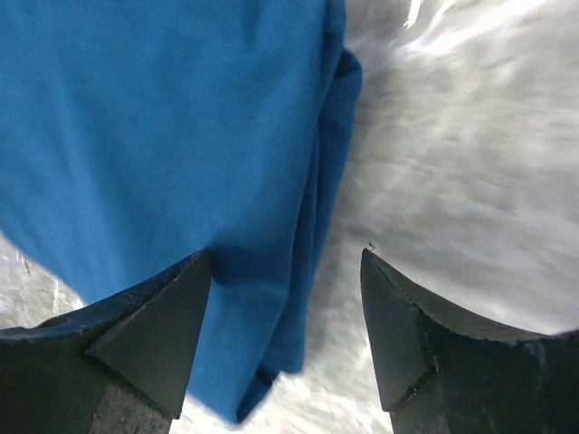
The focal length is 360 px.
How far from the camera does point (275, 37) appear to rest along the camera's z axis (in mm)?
118

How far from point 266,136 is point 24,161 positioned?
162 millimetres

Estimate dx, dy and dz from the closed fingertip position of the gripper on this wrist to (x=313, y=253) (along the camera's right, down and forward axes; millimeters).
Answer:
(12, -2, 2)

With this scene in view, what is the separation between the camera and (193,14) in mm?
129

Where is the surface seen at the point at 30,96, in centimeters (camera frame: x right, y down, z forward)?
(-13.7, -6.1, 18.0)

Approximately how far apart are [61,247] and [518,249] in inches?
9.34

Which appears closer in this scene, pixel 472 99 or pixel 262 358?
pixel 472 99

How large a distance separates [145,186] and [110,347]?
10.2cm

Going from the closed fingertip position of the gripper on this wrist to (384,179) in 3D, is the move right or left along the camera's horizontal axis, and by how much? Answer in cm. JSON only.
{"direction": "right", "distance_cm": 4.0}

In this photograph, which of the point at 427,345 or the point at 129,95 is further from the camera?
the point at 129,95

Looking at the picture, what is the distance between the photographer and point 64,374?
0.189ft

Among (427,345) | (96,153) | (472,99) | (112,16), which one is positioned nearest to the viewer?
(427,345)

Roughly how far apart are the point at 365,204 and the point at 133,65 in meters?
0.113

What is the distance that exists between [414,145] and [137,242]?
5.20 inches

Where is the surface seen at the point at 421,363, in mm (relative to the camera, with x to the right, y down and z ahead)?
(26, 31, 75)

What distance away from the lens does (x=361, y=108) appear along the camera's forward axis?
132mm

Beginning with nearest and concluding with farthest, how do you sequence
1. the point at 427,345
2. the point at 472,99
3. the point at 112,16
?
1. the point at 427,345
2. the point at 472,99
3. the point at 112,16

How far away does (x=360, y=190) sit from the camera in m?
0.146

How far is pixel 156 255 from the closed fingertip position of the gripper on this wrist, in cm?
6.3

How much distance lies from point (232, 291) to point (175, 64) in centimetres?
9.6

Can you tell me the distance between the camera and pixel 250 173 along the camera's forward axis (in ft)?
0.435

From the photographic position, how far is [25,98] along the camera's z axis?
0.182 meters

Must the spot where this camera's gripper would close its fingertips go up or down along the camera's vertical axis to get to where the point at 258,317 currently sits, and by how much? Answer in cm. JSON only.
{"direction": "down", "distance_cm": 2.6}

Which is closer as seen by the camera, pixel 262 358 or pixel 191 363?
pixel 191 363

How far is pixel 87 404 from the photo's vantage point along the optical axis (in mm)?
66

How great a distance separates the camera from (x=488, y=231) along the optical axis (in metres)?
0.130

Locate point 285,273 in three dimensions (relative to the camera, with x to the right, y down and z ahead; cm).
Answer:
(-0.5, 2.3, 14.1)
